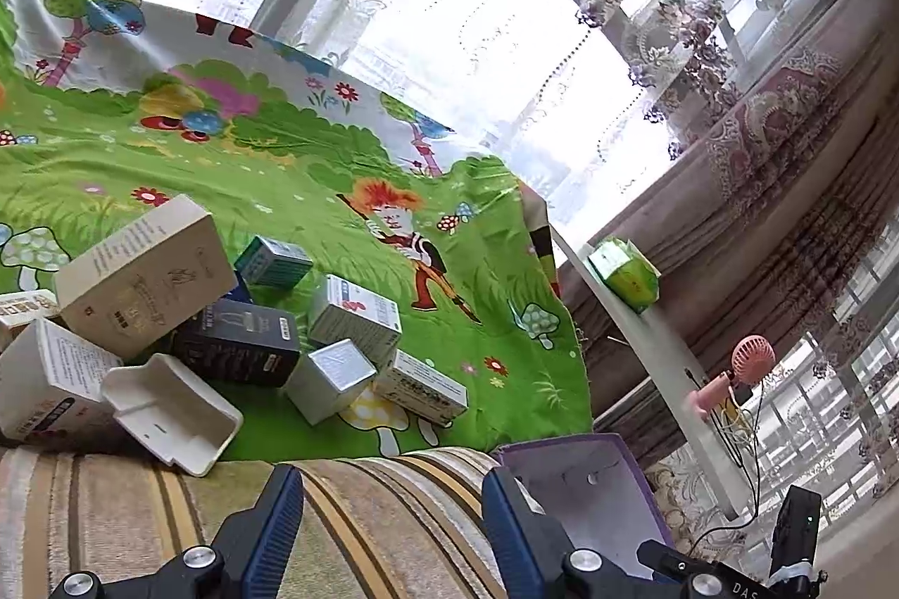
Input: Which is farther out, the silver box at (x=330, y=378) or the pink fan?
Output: the pink fan
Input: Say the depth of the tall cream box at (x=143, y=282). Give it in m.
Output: 0.195 m
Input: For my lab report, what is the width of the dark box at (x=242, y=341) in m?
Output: 0.052 m
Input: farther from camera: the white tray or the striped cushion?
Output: the white tray
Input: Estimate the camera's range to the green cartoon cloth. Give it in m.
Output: 0.500 m
